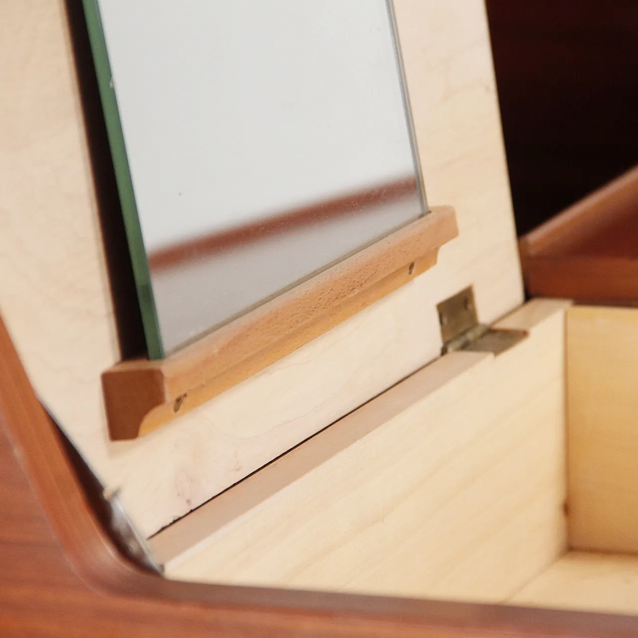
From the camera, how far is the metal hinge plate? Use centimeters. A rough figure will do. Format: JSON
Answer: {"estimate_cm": 65}
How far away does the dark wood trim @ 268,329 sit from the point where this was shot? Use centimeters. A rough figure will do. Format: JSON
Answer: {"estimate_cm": 50}
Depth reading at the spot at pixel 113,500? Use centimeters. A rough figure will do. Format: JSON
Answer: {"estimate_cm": 45}
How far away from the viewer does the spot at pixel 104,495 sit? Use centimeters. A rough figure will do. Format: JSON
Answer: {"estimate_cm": 45}
